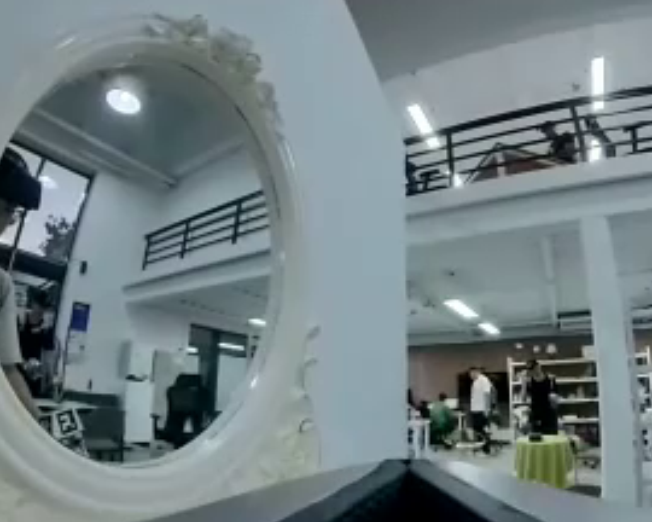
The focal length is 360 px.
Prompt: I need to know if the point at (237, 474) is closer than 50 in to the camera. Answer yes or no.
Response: Yes

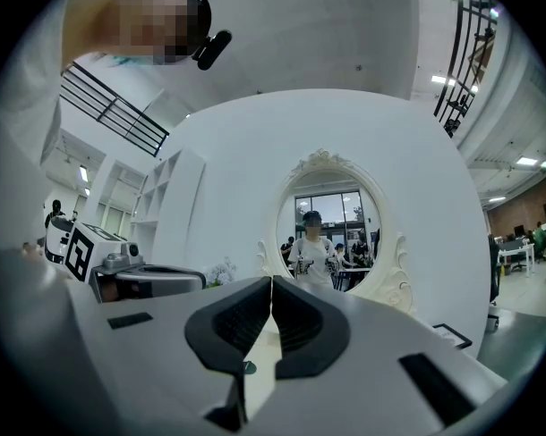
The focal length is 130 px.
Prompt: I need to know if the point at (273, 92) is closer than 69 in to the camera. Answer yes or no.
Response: Yes

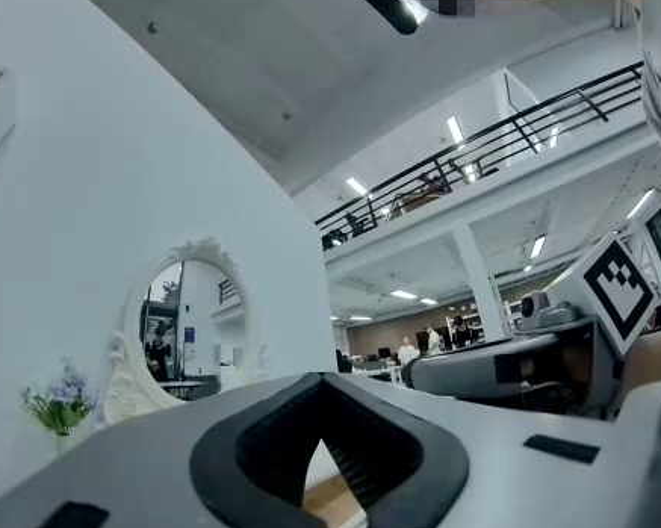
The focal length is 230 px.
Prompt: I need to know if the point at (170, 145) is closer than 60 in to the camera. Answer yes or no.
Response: Yes

